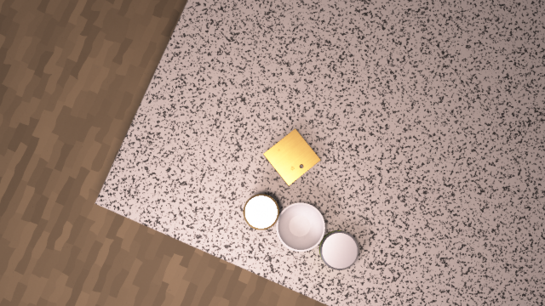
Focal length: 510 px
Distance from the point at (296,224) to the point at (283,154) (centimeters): 16.2 centimeters
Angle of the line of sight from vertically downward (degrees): 5 deg
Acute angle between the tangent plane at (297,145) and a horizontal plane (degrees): 0 deg
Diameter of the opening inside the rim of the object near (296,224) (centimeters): 9.8 centimeters
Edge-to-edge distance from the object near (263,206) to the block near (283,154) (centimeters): 4.4 centimeters
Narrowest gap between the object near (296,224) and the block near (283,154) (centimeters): 4.3 centimeters
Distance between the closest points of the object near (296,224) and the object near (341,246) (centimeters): 0.6 centimeters
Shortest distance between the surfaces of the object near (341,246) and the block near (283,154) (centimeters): 13.7 centimeters
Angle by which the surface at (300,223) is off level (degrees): 0 deg
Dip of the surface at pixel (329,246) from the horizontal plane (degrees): 0 deg
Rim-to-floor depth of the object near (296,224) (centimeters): 4.4 centimeters
